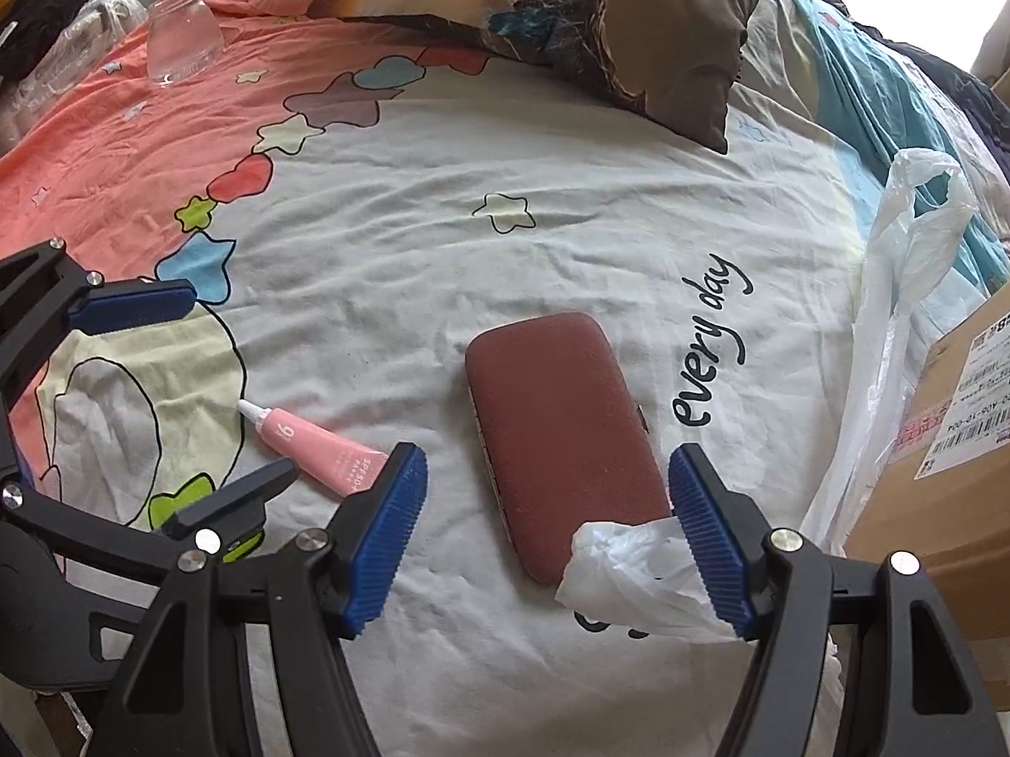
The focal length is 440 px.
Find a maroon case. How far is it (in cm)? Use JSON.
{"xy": [564, 442], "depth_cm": 16.4}
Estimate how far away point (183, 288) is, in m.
0.13
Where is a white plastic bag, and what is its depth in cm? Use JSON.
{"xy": [640, 568], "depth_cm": 10.4}
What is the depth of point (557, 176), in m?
0.26
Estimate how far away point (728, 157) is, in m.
0.31
